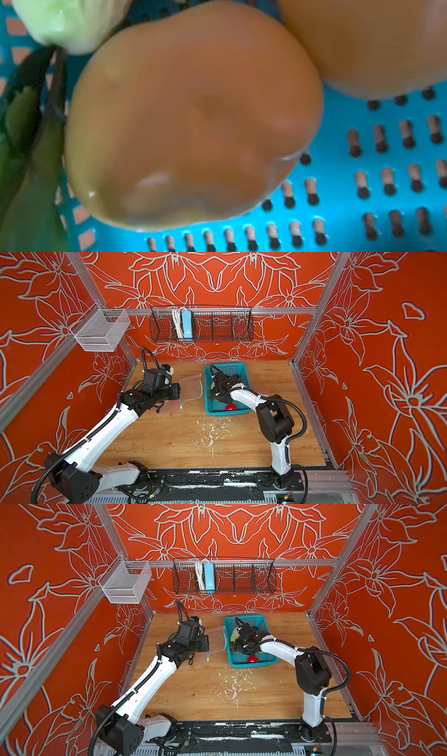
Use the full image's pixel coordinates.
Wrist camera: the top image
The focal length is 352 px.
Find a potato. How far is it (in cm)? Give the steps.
Location: (192, 117)
Edge pixels: (65, 159), (320, 77)
Span in the image = sqrt((320 - 65)^2 + (159 - 77)^2) = 268 px
Real span: about 8.1 cm
Depth = focal length * real span / span in the image = 352 * 8.1 / 268 = 10.6 cm
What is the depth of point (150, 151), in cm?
10.0
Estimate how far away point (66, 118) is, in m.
0.117
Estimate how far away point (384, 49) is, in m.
0.091
